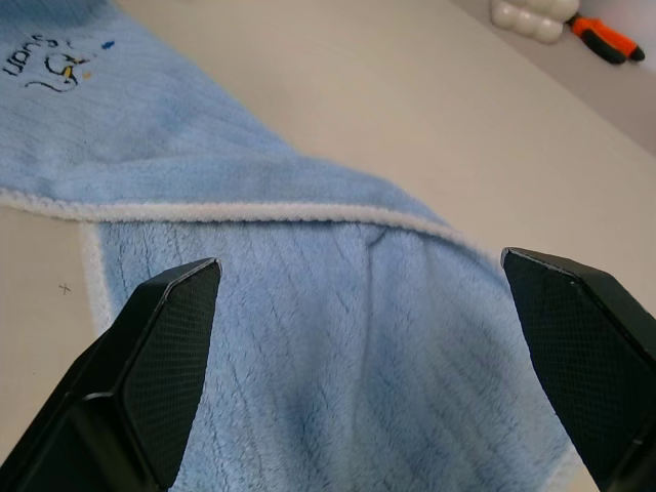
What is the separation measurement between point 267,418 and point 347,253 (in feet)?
0.28

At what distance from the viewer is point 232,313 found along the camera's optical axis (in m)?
0.17

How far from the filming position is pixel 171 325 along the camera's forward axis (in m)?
0.07

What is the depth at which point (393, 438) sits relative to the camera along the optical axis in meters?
0.15

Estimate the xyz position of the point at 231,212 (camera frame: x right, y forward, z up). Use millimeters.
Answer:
(-45, 199, 16)

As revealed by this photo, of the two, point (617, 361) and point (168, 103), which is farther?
point (168, 103)

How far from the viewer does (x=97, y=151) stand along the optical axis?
0.722 ft

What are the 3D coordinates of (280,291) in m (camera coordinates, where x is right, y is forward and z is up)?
(-0.019, 0.182, -0.021)

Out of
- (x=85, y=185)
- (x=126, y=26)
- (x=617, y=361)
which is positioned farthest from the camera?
(x=126, y=26)

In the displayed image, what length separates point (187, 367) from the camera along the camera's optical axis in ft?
0.26

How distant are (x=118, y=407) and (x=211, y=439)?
0.10m

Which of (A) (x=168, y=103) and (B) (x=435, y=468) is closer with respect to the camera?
(B) (x=435, y=468)

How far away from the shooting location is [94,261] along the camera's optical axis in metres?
0.18

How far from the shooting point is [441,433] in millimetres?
159

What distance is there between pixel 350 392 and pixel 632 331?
4.51 inches

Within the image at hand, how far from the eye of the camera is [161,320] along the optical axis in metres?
0.07

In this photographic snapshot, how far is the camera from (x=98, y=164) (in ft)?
0.69

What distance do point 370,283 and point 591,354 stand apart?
0.13 m

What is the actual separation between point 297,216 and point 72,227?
0.349ft

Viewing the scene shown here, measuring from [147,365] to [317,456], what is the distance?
104 millimetres

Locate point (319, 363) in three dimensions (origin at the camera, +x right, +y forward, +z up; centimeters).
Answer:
(-0.2, 16.5, -4.8)

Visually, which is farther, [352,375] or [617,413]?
[352,375]

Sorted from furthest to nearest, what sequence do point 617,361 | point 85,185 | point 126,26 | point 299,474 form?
point 126,26, point 85,185, point 299,474, point 617,361
